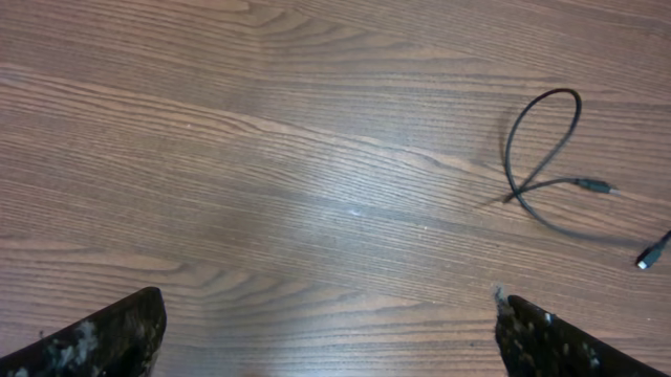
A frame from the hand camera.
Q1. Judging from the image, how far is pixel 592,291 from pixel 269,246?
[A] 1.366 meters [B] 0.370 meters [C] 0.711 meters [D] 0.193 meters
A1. B

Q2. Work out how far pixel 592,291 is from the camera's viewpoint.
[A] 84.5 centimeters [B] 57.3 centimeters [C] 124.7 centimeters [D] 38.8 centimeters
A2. D

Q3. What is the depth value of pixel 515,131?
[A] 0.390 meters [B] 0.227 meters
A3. A

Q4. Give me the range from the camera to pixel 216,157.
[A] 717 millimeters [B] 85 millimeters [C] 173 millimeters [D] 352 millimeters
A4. D

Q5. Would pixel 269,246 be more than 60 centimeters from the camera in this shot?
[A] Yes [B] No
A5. B

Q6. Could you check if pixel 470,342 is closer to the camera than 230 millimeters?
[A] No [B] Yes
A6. A

